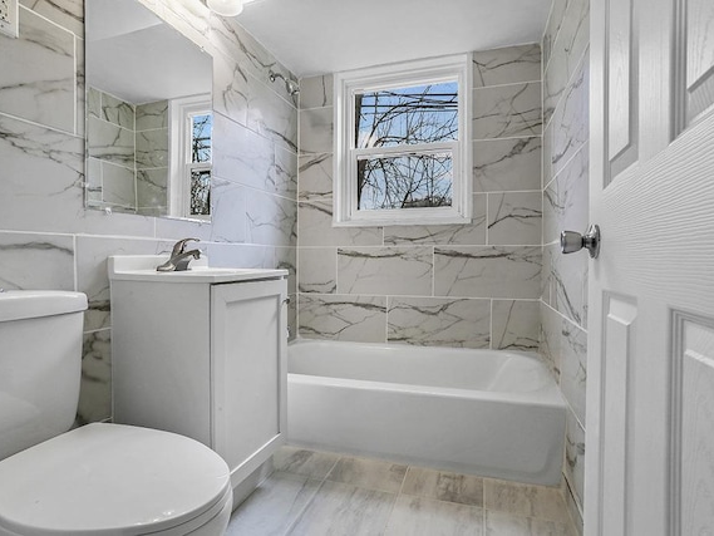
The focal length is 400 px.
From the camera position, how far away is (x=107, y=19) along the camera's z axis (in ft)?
4.85

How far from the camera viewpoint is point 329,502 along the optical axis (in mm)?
1632

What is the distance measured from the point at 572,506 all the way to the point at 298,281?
6.78 feet

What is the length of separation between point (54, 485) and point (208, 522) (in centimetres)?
34

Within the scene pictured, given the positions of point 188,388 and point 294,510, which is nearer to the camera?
point 188,388

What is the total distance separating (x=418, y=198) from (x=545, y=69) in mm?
1053

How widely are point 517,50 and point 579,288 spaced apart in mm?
1717

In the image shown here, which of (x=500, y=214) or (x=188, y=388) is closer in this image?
(x=188, y=388)

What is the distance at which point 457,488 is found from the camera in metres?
1.73

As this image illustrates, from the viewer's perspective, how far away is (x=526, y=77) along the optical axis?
248 cm

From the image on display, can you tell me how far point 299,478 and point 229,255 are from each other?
116 cm

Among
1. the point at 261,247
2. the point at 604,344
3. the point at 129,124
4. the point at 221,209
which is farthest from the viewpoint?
the point at 261,247

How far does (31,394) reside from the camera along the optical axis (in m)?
1.08

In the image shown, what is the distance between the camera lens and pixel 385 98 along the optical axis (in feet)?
9.49

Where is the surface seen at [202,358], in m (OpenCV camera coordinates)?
(-0.50, 0.29, 1.30)

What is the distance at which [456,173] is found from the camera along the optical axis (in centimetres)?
267

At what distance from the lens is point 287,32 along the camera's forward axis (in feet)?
7.73

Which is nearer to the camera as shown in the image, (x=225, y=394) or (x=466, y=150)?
(x=225, y=394)

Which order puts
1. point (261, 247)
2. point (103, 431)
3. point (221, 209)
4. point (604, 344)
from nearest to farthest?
point (604, 344) < point (103, 431) < point (221, 209) < point (261, 247)

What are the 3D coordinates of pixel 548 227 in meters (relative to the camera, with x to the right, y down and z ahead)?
(1.06, -0.22, 2.23)

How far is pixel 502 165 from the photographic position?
2526 mm

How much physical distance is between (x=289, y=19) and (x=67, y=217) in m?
1.62

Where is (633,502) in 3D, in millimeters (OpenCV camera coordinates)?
(393, 334, 574)
